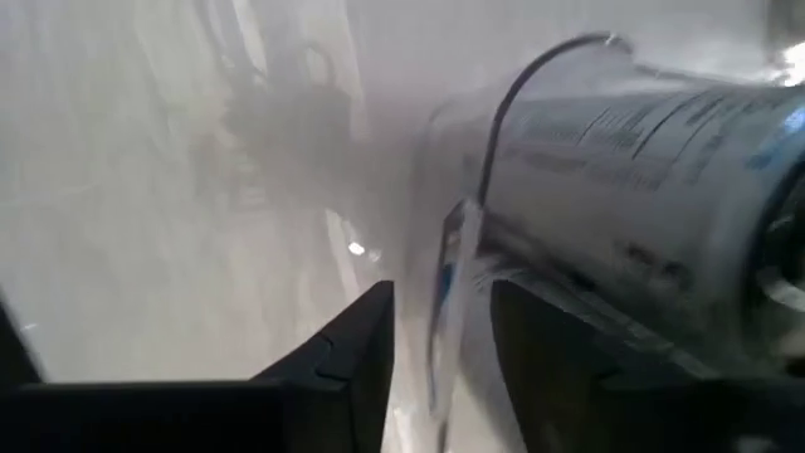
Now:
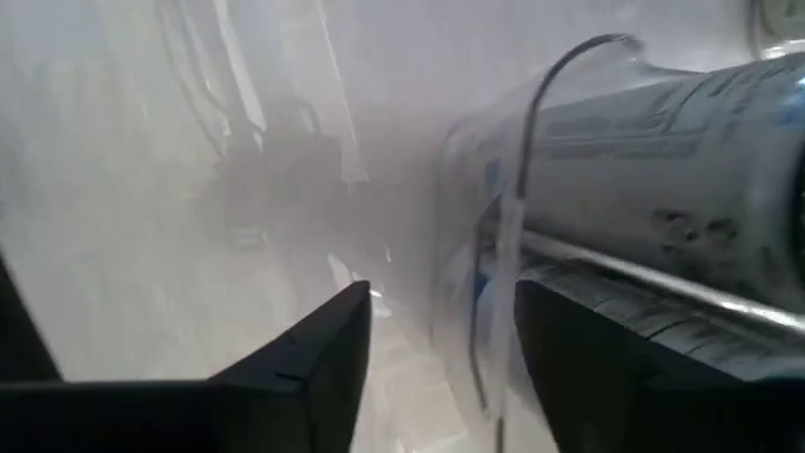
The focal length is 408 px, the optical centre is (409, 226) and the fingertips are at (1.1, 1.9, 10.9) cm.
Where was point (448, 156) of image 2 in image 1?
[432, 139]
